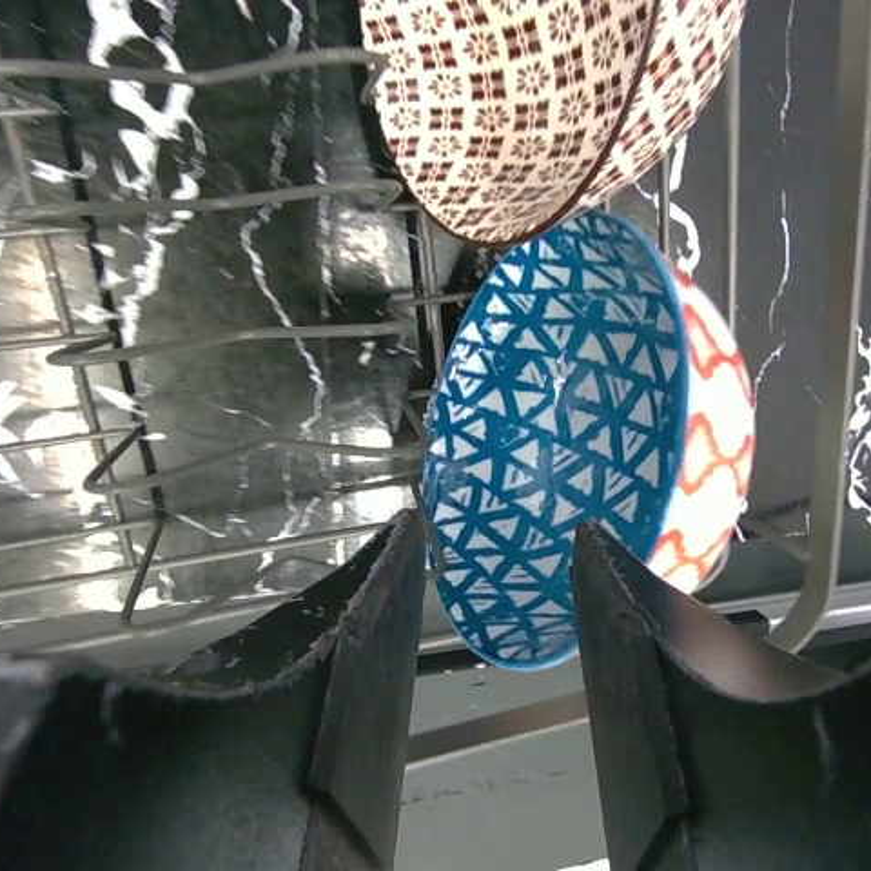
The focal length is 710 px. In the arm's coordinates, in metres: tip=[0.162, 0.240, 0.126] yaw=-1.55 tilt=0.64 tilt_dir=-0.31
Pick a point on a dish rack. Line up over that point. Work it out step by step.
Dish rack: at (37, 222)
Spot straight below the gripper: (438, 440)
Gap right in the image ~ -0.116 m
Gap up in the image ~ 0.068 m
Image right, in the arm's axes = (cos(yaw), sin(yaw)) = (cos(-1.55), sin(-1.55)) = (0.021, -1.000)
Image up, in the arm's axes = (-sin(yaw), cos(yaw)) = (1.000, 0.021)
Move = gap right * image right + gap up * image up = -0.116 * (0.021, -1.000) + 0.068 * (1.000, 0.021) = (0.066, 0.117) m
Goal = tip + move = (0.162, 0.240) + (0.066, 0.117) = (0.228, 0.357) m
Length of the move = sqrt(0.066**2 + 0.117**2) = 0.134 m
Lined up before moving (within 0.02 m)? 0.134 >= 0.02, so no
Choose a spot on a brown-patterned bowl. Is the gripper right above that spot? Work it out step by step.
Brown-patterned bowl: at (508, 98)
Spot straight below the gripper: (438, 440)
Gap right in the image ~ 0.018 m
Gap up in the image ~ 0.096 m
Image right, in the arm's axes = (cos(yaw), sin(yaw)) = (cos(-1.55), sin(-1.55)) = (0.021, -1.000)
Image up, in the arm's axes = (-sin(yaw), cos(yaw)) = (1.000, 0.021)
Move = gap right * image right + gap up * image up = 0.018 * (0.021, -1.000) + 0.096 * (1.000, 0.021) = (0.096, -0.016) m
Goal = tip + move = (0.162, 0.240) + (0.096, -0.016) = (0.258, 0.224) m
Length of the move = sqrt(0.096**2 + (-0.016)**2) = 0.097 m
Lined up (within 0.02 m)? 0.097 >= 0.02, so no
